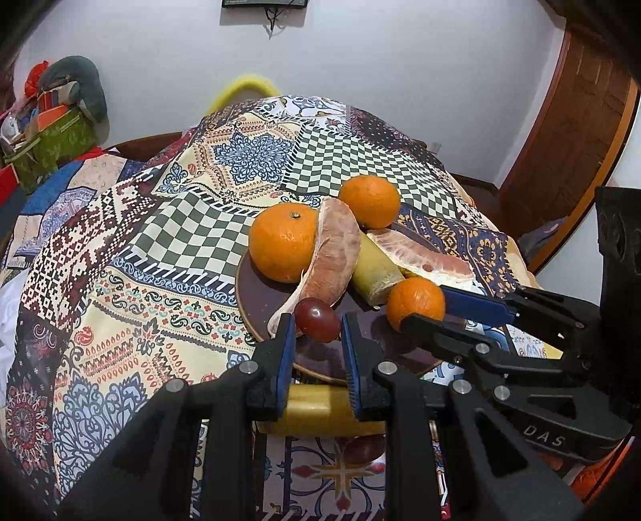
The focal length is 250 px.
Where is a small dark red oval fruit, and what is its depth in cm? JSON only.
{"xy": [315, 317], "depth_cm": 11.7}
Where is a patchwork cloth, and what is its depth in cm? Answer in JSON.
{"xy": [127, 304], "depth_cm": 14.4}
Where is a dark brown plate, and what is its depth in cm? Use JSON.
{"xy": [259, 295], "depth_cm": 17.6}
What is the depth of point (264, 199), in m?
0.28
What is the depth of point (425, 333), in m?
0.12
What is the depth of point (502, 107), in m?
1.20
